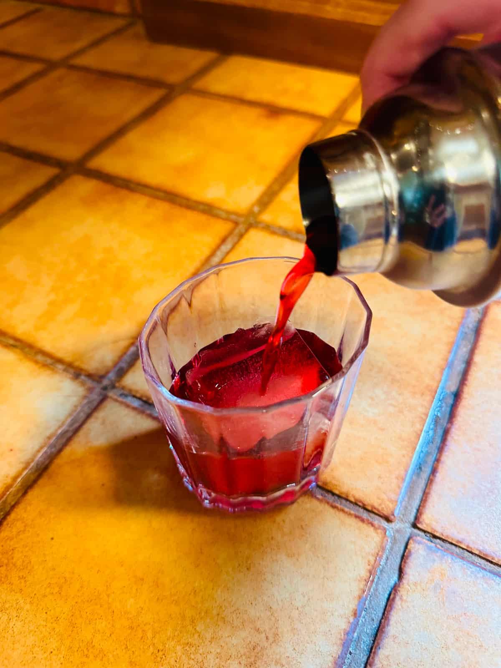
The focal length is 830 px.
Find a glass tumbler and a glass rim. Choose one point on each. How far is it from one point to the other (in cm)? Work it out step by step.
Glass tumbler: pixel (265, 431), depth ~ 31.2 cm
Glass rim: pixel (242, 408), depth ~ 29.6 cm
Difference across the image ~ 1.3 cm
Depth difference = 31.2 - 29.6 = 1.6 cm
Total distance = sqrt(difference across the image**2 + depth difference**2) = sqrt(1.3**2 + 1.6**2) = 2.1 cm
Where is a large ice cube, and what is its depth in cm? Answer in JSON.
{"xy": [244, 379], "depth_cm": 34.0}
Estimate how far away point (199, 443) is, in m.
0.32
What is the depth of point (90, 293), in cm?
43.0
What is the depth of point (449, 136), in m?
0.28
